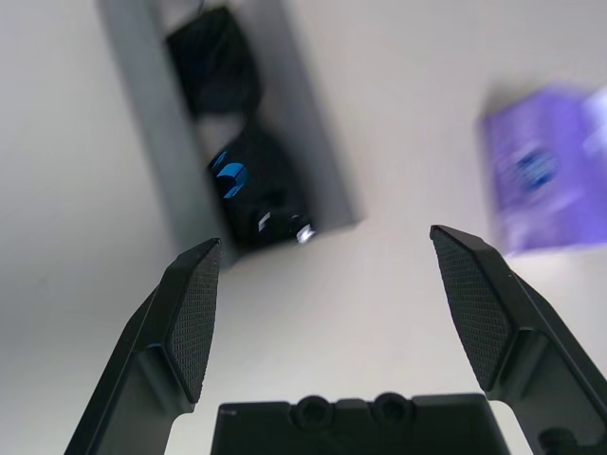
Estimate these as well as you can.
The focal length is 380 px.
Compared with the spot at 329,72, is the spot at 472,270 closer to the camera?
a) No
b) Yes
b) Yes
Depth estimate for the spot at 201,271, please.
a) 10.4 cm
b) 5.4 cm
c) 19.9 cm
a) 10.4 cm
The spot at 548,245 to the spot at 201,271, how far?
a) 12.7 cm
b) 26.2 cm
b) 26.2 cm
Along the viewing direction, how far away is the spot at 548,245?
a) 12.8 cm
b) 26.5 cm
b) 26.5 cm
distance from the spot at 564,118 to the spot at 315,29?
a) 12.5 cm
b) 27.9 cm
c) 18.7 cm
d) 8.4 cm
c) 18.7 cm
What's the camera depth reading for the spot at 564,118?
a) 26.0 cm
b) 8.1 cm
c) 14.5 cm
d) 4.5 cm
a) 26.0 cm
